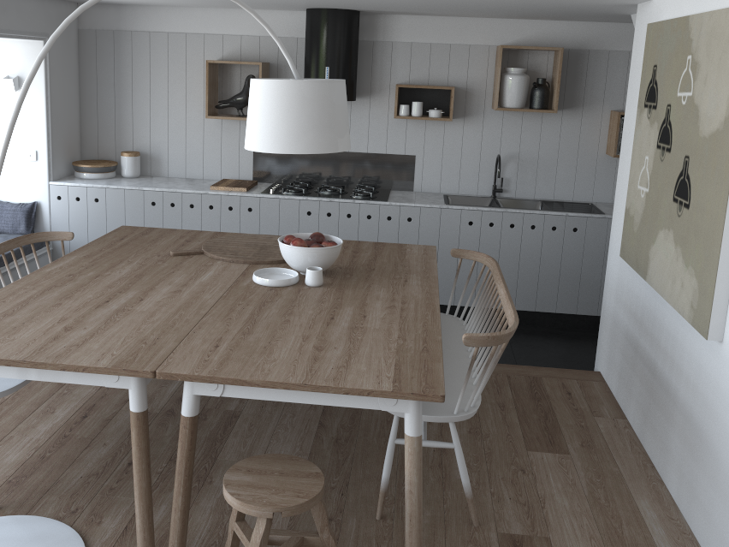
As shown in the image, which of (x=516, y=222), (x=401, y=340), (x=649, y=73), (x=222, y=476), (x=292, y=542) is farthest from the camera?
(x=516, y=222)

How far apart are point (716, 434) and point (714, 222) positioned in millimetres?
791

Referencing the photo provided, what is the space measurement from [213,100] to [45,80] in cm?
127

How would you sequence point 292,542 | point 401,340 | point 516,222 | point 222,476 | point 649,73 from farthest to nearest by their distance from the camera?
1. point 516,222
2. point 649,73
3. point 222,476
4. point 401,340
5. point 292,542

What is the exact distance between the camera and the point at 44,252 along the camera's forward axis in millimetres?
5850

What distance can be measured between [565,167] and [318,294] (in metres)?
3.38

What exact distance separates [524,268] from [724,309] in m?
2.88

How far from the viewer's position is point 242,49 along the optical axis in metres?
6.00

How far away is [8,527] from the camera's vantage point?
112 inches

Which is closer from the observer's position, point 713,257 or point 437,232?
point 713,257

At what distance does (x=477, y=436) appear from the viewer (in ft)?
12.4

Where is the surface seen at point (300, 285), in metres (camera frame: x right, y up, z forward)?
(-0.29, -0.05, 3.47)

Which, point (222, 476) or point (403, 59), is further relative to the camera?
point (403, 59)

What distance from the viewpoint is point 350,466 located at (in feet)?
11.2

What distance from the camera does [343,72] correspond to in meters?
5.62

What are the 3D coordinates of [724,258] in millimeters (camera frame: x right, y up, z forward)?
(1312, 58, 2797)

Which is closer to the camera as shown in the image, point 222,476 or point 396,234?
point 222,476

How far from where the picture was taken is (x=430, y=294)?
3.44m

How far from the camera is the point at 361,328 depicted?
116 inches

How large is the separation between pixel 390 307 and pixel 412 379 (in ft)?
2.44

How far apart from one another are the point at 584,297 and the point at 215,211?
2.88 m

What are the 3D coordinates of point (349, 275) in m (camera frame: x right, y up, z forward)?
(-0.07, -0.01, 3.68)

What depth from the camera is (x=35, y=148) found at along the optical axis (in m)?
5.78
